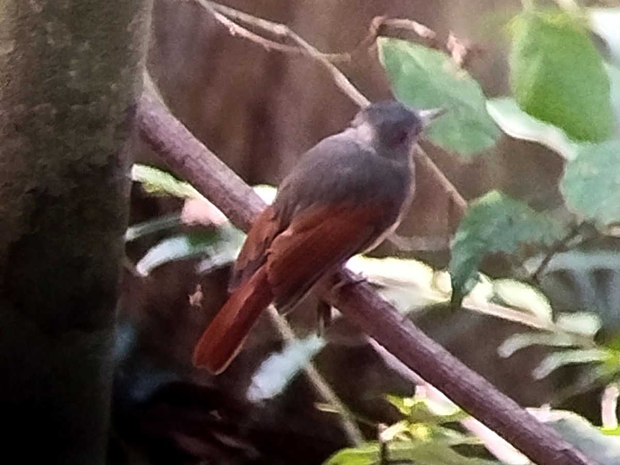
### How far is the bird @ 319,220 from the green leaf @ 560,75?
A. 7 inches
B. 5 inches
B. 5 inches

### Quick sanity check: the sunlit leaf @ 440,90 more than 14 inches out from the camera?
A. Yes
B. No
A. Yes

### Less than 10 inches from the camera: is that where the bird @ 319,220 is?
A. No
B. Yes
A. No

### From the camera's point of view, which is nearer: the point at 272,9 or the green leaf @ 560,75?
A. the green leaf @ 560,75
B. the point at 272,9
A. the green leaf @ 560,75

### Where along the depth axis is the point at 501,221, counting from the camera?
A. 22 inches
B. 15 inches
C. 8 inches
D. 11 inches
A. 22 inches

